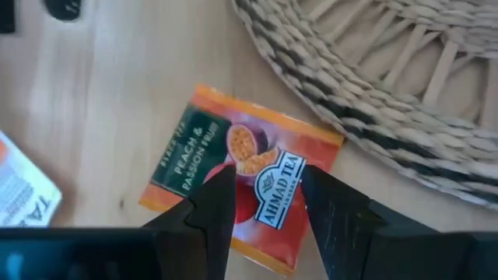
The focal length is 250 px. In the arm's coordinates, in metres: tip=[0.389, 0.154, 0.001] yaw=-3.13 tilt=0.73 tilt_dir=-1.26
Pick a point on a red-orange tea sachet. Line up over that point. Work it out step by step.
Red-orange tea sachet: at (241, 167)
Where the gripper would land: (278, 187)
Offset right in the image ≈ -0.018 m
Offset up in the image ≈ 0.010 m
Image right, in the arm's axes = (cos(yaw), sin(yaw)) = (cos(-3.13), sin(-3.13)) = (-1.000, -0.012)
Image up, in the arm's axes = (-sin(yaw), cos(yaw)) = (0.012, -1.000)
Move = offset right * image right + offset up * image up = -0.018 * (-1.000, -0.012) + 0.010 * (0.012, -1.000) = (0.018, -0.010) m
Goal = tip + move = (0.389, 0.154) + (0.018, -0.010) = (0.407, 0.144) m
Length of the move = sqrt(0.018^2 + (-0.010)^2) = 0.021 m
Lined up already (within 0.02 m)? 0.021 >= 0.02, so no
